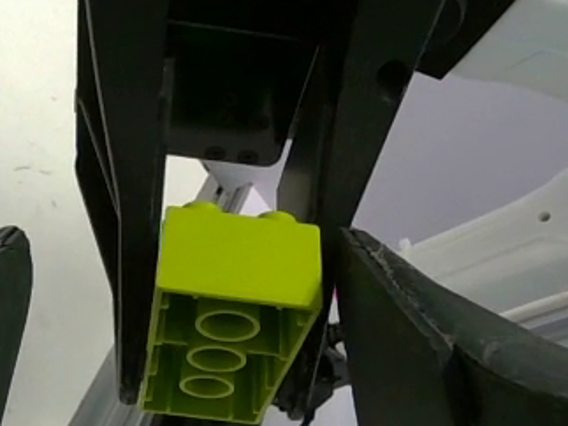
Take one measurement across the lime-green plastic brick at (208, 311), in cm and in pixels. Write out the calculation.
Real size ~ 3.0 cm
Opposite edges: (153, 304), (310, 324)
Size in pixels = sqrt((310 - 153)**2 + (324 - 304)**2) = 158 px
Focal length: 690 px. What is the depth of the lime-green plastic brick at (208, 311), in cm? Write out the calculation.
Depth = focal length * real size / size in pixels = 690 * 3.0 / 158 = 13.1 cm
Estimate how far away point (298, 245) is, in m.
0.136
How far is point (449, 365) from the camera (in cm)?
7.8
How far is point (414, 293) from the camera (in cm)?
10.3
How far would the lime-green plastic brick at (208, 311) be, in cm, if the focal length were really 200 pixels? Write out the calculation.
Depth = focal length * real size / size in pixels = 200 * 3.0 / 158 = 3.8 cm
